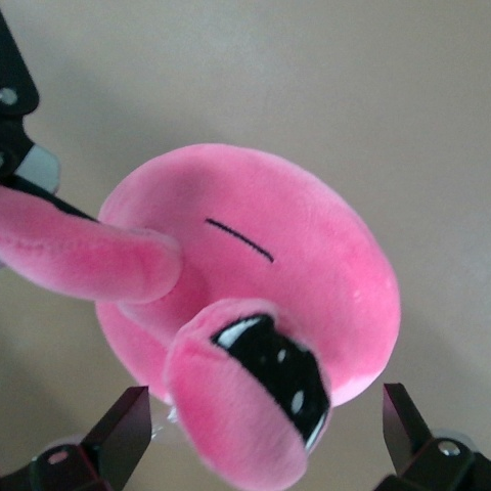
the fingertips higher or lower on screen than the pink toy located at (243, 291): lower
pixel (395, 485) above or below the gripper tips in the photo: below
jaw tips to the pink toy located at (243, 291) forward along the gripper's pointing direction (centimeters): 6.5
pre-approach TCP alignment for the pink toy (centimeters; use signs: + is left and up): [1.6, 2.7]
